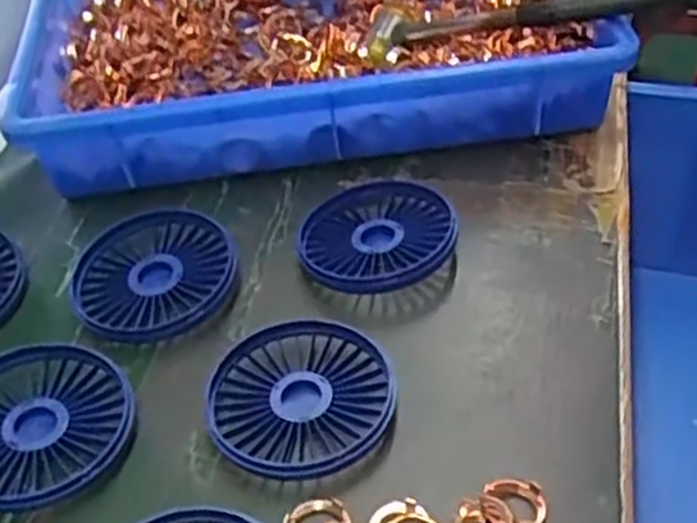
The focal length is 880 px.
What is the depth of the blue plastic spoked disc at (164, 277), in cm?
47.3
